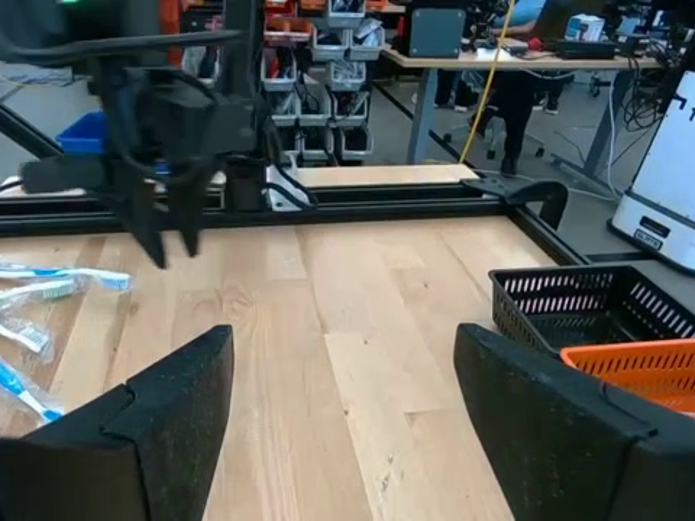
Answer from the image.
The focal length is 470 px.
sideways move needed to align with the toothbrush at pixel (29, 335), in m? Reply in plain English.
Laterally, the toothbrush at pixel (29, 335) lies away from the gripper tips by 0.260m left.

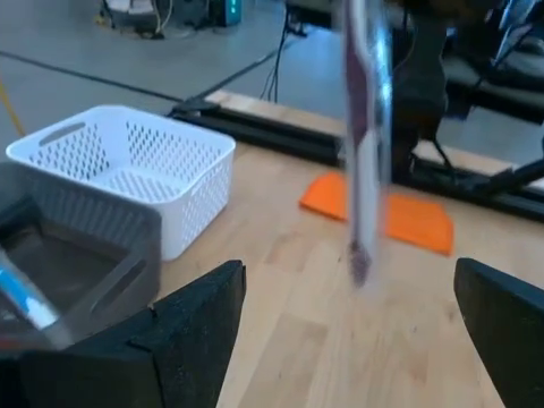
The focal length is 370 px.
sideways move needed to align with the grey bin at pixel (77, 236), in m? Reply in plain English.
Laterally, the grey bin at pixel (77, 236) lies away from the gripper tips by 0.261m left.

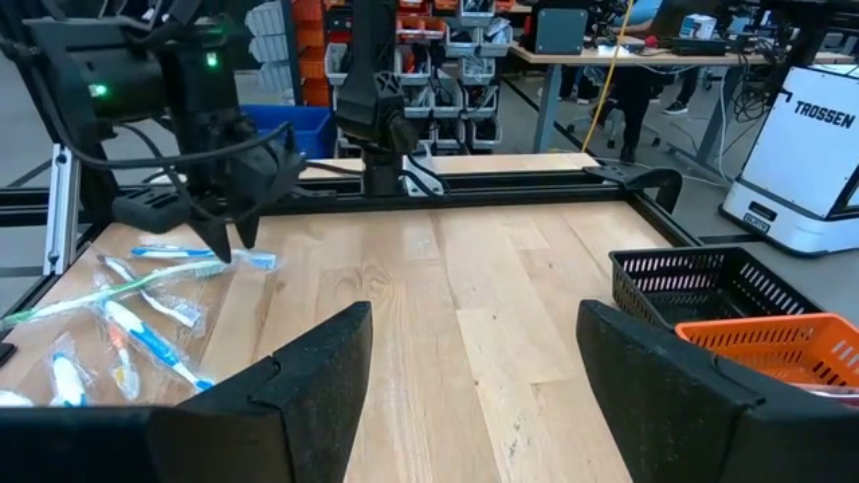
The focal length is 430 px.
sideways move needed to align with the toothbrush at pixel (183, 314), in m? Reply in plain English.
Laterally, the toothbrush at pixel (183, 314) lies away from the gripper tips by 0.257m left.

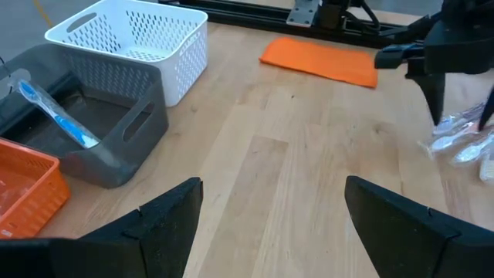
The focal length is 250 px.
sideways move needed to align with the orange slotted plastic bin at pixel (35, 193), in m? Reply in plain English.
Laterally, the orange slotted plastic bin at pixel (35, 193) lies away from the gripper tips by 0.208m left.

